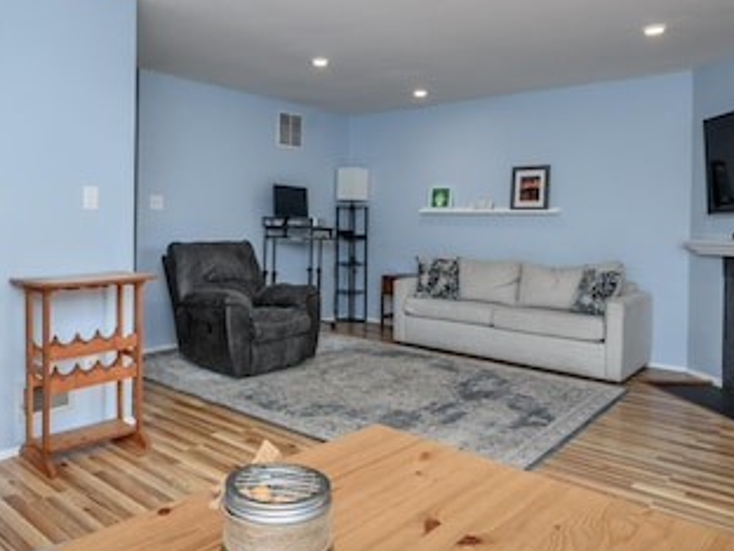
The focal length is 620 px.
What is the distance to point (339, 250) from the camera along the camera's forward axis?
723 centimetres

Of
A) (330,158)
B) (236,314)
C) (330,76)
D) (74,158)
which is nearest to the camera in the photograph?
(74,158)

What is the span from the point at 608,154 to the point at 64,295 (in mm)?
4563

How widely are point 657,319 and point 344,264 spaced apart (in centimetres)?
317

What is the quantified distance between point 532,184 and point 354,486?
16.9 ft

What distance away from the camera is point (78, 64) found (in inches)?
115

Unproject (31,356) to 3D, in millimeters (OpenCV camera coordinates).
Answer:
(-1561, 373, 2726)

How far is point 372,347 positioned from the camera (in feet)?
18.4

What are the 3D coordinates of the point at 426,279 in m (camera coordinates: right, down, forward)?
(0.52, 0.01, 5.97)

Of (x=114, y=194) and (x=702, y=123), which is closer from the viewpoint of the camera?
(x=114, y=194)

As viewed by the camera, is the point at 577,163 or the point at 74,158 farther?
the point at 577,163

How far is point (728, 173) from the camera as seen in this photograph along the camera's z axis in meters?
4.60

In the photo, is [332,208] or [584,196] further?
[332,208]

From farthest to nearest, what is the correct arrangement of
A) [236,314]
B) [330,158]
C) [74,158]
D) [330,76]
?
[330,158] > [330,76] > [236,314] > [74,158]

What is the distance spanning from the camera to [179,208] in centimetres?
538

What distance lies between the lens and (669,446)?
360 centimetres

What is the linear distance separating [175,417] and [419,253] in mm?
3790

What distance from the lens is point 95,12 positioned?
2.96 meters

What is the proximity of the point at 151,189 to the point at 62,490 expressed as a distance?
3.06 meters

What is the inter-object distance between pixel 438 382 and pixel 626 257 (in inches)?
85.4

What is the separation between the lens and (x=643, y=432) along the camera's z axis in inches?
150

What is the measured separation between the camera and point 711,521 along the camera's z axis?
2724 mm

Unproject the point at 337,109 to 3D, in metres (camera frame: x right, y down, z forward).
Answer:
(-0.36, -1.88, 6.79)
